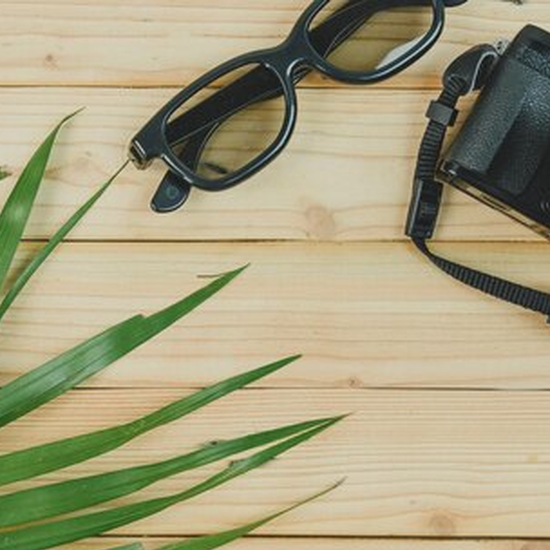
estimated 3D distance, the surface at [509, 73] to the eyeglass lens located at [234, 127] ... 12.2 cm
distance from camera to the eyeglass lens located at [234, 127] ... 77.9 cm
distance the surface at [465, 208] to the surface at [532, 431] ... 10.1 cm
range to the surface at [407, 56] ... 75.0 cm
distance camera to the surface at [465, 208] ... 77.9 cm
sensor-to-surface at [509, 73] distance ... 73.4 cm
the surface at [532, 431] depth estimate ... 77.9 cm
